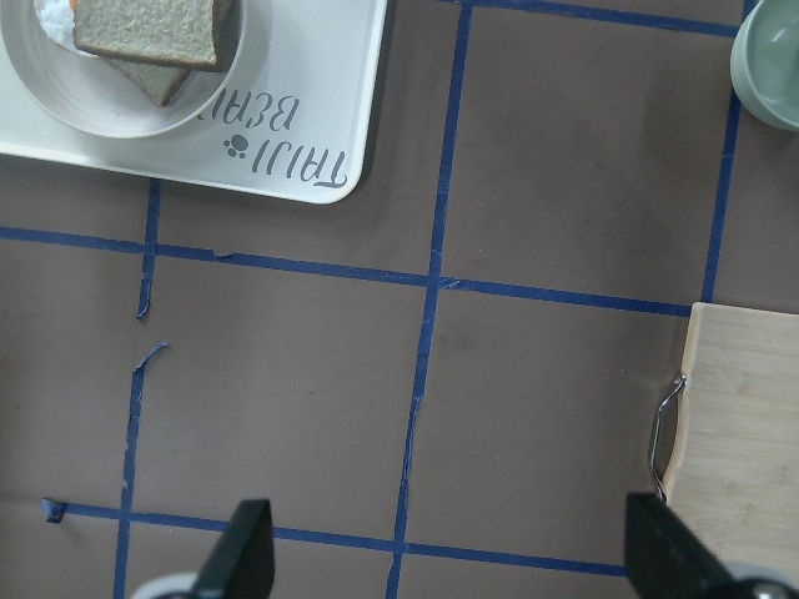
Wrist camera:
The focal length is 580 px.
Query: Does reaching the bread at (154,31) mean moving the hand left or right?
Result: Left.
Query: How far ahead of the fingertips is the bread at (154,31), measured along the gripper's pointing direction?
Result: 30.9 centimeters.
Query: From the camera's perspective on the wrist, up or down to point at the bread at (154,31)?
Result: Up.
